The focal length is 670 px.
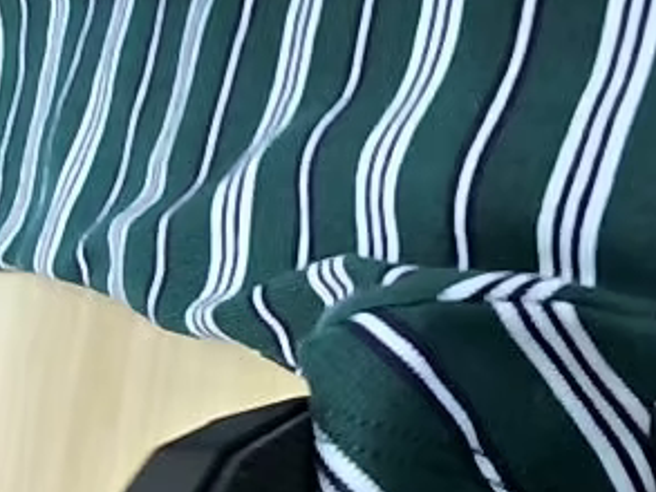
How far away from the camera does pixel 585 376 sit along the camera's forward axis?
8.5 centimetres

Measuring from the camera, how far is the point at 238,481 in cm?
7.2

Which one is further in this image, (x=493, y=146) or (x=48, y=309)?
(x=48, y=309)

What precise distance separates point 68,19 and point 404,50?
13.6cm

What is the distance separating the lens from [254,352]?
149 mm

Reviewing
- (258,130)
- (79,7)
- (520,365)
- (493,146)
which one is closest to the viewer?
(520,365)

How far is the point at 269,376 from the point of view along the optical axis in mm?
145

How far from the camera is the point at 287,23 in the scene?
0.531ft

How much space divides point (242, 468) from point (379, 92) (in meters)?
0.087

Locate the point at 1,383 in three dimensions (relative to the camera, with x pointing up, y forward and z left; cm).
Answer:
(-4.3, 22.6, 9.7)

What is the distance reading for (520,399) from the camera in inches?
3.51

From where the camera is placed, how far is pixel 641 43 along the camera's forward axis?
0.104 metres

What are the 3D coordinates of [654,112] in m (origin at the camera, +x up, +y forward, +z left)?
(0.021, 0.100, -0.049)

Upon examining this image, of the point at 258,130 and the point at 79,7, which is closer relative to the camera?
the point at 258,130

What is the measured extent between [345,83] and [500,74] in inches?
1.44

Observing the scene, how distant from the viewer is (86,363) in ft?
0.646

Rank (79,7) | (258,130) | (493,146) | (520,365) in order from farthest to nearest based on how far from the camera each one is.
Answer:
(79,7)
(258,130)
(493,146)
(520,365)

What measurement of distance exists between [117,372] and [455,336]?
0.119 meters

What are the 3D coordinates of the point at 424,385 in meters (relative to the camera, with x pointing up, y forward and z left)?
(-0.019, 0.092, -0.013)

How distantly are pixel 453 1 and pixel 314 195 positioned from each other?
0.045 meters

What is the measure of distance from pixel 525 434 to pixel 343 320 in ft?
0.101

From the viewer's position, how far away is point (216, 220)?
0.536 ft
